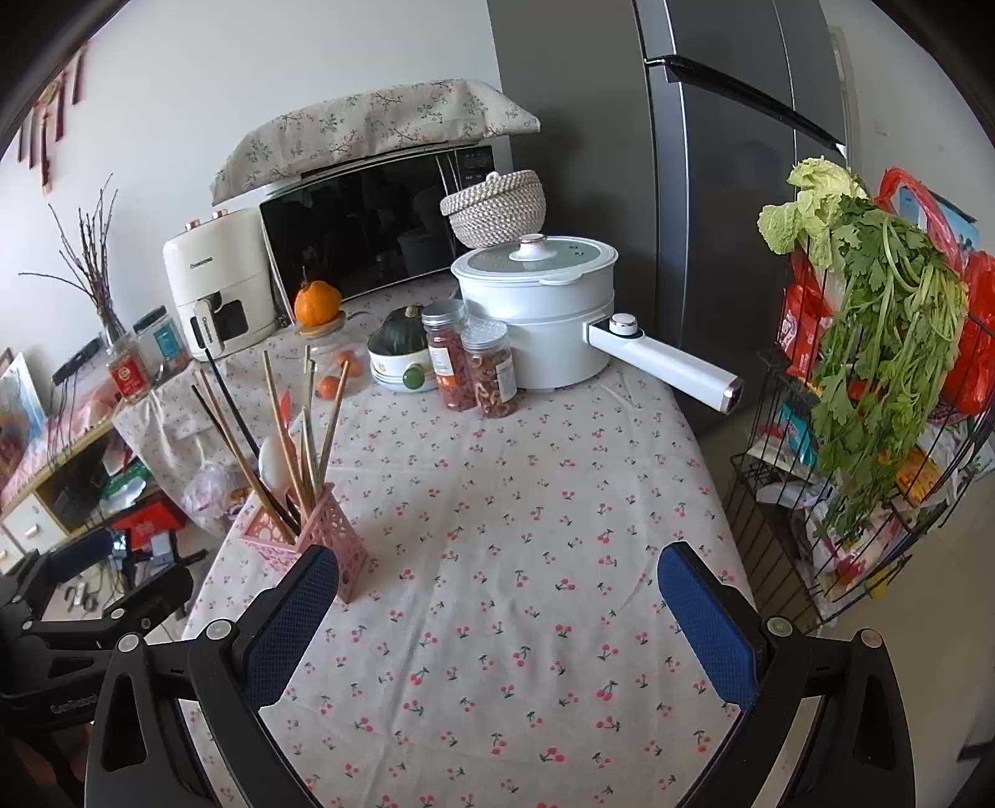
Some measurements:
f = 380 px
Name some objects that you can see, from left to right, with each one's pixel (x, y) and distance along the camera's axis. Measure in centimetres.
- white air fryer: [218, 269]; 53.8 cm
- orange pumpkin: [316, 303]; 51.8 cm
- pink plastic basket: [327, 526]; 30.7 cm
- black microwave oven: [358, 227]; 58.3 cm
- white bowl: [391, 372]; 54.8 cm
- dark green squash: [402, 332]; 55.2 cm
- glass jar: [444, 321]; 45.4 cm
- glass jar: [485, 343]; 43.8 cm
- white woven basket: [499, 209]; 49.1 cm
- white electric pot: [555, 296]; 43.3 cm

